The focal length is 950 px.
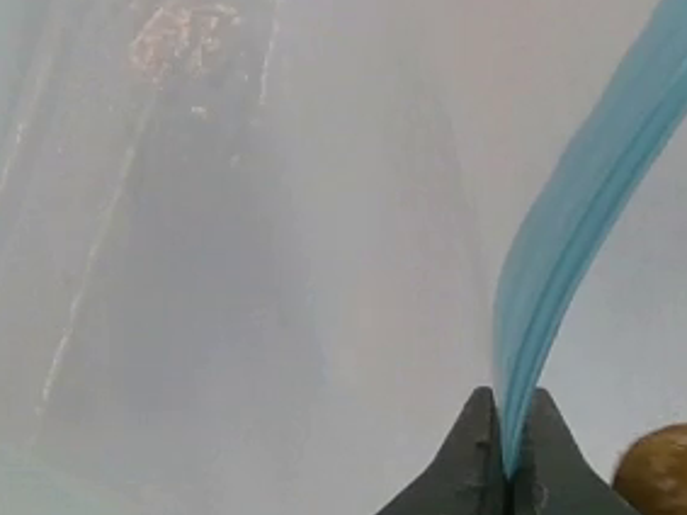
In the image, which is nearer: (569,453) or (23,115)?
(569,453)

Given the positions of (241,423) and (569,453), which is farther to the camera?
(241,423)

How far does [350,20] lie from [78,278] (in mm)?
124

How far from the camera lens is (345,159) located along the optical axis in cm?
33.0

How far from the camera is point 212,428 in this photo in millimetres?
319

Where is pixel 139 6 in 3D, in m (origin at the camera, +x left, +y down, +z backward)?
(0.065, -0.082, -0.331)

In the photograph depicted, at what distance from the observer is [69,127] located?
1.069ft

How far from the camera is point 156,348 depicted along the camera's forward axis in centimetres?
32.1

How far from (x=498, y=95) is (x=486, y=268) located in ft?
0.202

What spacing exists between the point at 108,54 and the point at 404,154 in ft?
0.330

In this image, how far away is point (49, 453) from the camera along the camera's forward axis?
31.6cm

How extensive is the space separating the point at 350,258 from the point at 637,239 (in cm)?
10.3

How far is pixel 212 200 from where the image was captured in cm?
32.6

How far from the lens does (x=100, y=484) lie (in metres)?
0.316

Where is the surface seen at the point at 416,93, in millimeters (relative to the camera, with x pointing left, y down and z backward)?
(-26, -57, -333)

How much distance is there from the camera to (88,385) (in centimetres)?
31.9

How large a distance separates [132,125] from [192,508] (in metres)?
0.126

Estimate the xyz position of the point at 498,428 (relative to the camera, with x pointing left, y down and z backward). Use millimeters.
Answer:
(-20, 22, -121)

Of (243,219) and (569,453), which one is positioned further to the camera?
(243,219)

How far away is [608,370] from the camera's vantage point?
32.7 cm
